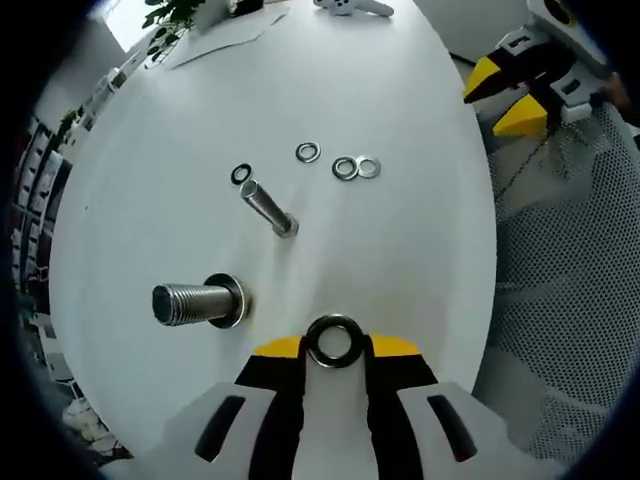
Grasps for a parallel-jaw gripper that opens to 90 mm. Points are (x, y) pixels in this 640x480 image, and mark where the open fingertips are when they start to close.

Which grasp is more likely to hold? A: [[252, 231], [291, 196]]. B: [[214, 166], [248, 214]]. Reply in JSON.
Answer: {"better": "A", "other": "finger_hits_object"}

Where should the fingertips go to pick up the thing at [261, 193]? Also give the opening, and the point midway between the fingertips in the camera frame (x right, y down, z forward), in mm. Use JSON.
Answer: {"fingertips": [[262, 255], [280, 174]], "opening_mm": 48, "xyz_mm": [-33, -17, 111]}

